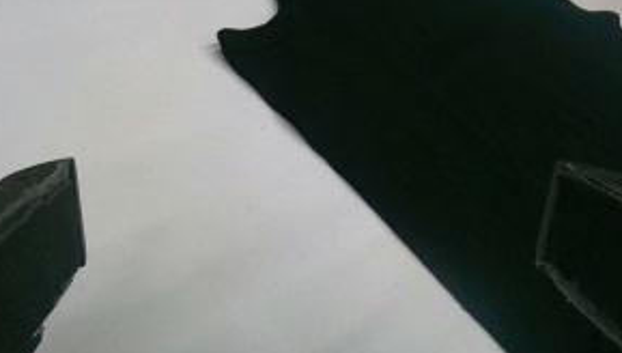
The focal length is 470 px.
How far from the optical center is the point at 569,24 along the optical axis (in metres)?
0.414

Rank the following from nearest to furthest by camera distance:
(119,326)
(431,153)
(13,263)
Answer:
1. (13,263)
2. (119,326)
3. (431,153)

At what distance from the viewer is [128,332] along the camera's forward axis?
162 mm

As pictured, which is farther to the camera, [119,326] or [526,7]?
[526,7]

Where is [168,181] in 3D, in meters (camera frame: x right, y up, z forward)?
(-0.065, -0.002, 0.209)

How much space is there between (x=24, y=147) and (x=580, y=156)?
300mm

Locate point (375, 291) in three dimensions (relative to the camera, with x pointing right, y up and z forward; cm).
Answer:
(2.6, -4.7, 19.7)

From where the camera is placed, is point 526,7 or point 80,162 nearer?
point 80,162

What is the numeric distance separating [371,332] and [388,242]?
45mm

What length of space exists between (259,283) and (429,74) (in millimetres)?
196

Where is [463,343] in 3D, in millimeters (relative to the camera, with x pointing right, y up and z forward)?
(59, -65, 192)

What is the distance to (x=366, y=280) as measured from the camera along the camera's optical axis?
0.656 ft

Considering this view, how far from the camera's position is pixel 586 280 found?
0.085m

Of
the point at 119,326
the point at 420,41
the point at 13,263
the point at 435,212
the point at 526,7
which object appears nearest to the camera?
the point at 13,263

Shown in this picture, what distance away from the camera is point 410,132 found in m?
0.269

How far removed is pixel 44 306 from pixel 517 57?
0.363 meters

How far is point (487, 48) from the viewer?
357 mm

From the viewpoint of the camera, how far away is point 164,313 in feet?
0.556

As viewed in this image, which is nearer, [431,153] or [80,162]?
[80,162]

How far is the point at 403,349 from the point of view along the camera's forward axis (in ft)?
0.604

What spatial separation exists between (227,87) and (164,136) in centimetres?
5.4

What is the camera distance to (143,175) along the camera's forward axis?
20.8cm

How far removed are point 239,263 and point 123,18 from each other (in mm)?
191
